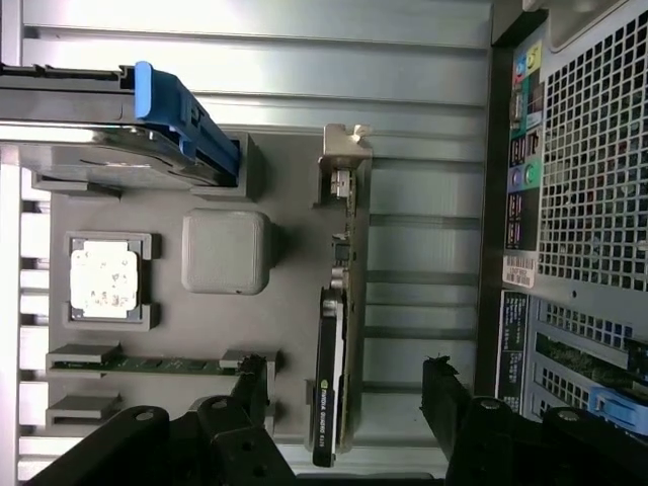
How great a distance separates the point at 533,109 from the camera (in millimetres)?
236

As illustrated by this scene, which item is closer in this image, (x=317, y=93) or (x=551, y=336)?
(x=551, y=336)

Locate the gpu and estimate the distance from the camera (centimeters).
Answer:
[335, 304], 20.4 centimeters

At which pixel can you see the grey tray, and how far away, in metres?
(293, 293), 0.276 metres

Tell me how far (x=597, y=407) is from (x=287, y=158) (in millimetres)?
217

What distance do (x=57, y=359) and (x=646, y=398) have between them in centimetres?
30.7

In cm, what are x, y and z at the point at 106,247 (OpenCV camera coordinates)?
(-14.0, 0.0, 25.7)

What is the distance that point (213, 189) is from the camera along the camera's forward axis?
23.2 centimetres

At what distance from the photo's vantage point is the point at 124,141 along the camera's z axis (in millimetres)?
132

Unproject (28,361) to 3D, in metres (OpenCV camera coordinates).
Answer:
(-0.209, 0.081, 0.280)

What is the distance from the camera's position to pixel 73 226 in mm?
269

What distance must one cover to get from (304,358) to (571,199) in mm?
188

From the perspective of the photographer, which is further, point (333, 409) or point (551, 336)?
point (551, 336)

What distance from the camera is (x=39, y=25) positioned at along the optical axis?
27.4cm

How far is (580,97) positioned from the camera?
197 millimetres

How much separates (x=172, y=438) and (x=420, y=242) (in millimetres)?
219

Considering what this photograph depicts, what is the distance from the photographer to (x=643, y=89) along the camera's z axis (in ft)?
0.509

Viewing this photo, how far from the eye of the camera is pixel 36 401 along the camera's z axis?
0.282 meters

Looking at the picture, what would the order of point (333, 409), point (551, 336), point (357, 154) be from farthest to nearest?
point (551, 336) → point (333, 409) → point (357, 154)
